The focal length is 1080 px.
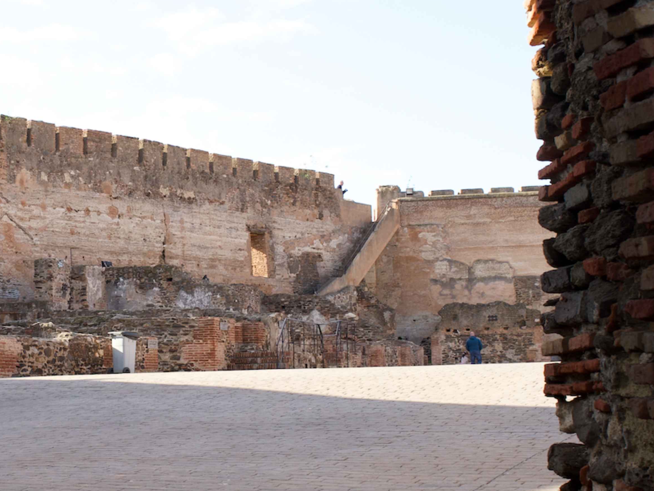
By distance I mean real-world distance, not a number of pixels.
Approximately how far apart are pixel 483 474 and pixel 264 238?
27502mm

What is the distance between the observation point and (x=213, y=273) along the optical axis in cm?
3344

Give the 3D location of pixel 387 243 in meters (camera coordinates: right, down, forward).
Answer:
(1.97, -0.09, 36.21)

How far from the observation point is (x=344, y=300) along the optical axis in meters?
28.5

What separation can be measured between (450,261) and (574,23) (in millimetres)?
31985

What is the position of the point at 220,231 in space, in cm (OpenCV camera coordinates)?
(-336, -45, 3378)

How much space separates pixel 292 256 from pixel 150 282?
405 inches

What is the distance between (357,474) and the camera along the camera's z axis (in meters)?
8.43

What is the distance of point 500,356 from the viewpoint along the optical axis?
25.1 metres

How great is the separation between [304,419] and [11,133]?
1829 centimetres

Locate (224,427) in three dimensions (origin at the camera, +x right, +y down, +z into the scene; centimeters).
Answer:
(-107, 188, 1129)

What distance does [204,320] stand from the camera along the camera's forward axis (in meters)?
20.2

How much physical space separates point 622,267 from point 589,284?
38 centimetres

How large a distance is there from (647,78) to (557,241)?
108cm

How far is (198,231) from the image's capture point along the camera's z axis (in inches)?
1298

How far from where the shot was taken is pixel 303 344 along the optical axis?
22352 millimetres

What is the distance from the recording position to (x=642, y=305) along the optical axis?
3.08 meters

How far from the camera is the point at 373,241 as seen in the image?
119 ft
